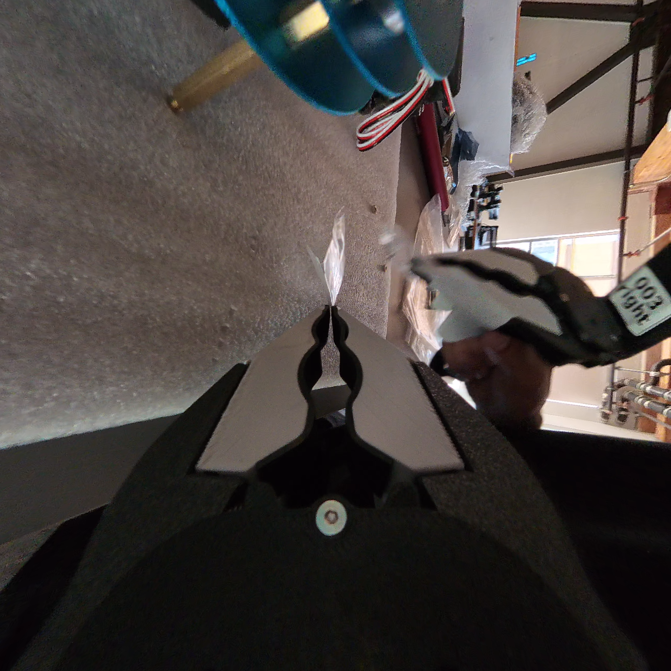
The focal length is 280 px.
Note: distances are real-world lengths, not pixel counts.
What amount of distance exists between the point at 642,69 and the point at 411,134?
7.61 meters

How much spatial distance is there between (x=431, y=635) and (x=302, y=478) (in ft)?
0.51

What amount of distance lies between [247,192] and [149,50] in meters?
0.04

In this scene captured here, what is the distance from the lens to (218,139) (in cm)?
9.9

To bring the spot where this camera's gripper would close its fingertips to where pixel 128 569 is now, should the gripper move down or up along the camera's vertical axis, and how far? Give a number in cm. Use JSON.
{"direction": "down", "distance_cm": 5.5}

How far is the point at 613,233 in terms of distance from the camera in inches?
185.18

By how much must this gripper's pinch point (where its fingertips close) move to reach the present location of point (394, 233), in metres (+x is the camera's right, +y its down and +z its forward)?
(0.053, -0.077, 0.101)

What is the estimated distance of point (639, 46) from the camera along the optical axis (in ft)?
14.73

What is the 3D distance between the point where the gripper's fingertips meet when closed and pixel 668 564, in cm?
23.9

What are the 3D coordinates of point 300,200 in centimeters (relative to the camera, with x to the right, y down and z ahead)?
(-1.7, -6.7, 13.9)

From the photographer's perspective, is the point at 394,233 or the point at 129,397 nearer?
the point at 129,397

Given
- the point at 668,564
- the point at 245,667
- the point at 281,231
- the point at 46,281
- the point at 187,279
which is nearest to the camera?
the point at 245,667

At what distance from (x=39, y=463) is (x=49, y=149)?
0.240 feet

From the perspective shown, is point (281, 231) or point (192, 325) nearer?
point (192, 325)

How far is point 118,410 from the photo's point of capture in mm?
79

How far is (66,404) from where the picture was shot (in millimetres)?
69

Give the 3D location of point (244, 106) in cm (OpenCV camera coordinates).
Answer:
(-3.5, -8.7, 10.7)

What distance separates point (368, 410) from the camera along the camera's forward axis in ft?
0.26

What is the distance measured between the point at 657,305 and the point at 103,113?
28.6 cm

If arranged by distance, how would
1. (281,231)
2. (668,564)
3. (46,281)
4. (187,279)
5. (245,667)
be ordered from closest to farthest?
(245,667)
(46,281)
(187,279)
(281,231)
(668,564)

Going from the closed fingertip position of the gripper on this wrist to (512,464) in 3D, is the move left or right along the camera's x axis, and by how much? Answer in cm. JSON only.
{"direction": "right", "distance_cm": 4.1}

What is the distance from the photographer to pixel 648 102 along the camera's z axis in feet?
14.73

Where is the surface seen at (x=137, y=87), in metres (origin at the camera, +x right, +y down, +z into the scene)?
(-0.054, -0.068, 0.077)

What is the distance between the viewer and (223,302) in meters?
0.10

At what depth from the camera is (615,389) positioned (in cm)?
462.4

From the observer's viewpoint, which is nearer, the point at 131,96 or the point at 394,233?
the point at 131,96
